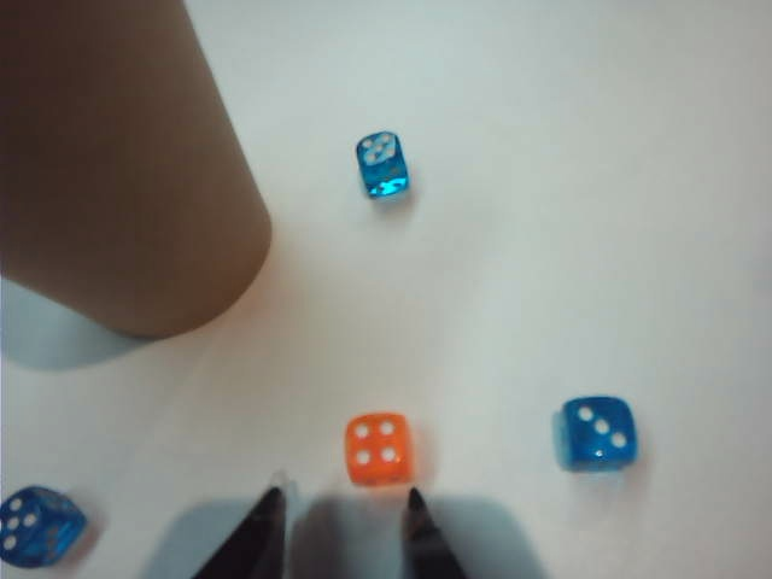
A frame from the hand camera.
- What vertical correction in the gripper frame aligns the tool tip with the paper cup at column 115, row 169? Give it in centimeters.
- You'd move 5.4 cm up.
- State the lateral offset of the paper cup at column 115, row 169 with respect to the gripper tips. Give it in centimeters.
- Should be 3.6 cm left.
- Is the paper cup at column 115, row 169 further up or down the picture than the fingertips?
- In the picture, the paper cup at column 115, row 169 appears further up.
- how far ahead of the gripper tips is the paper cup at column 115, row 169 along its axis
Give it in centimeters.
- Estimated 2.1 cm.
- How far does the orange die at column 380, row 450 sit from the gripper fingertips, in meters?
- Roughly 0.013 m.
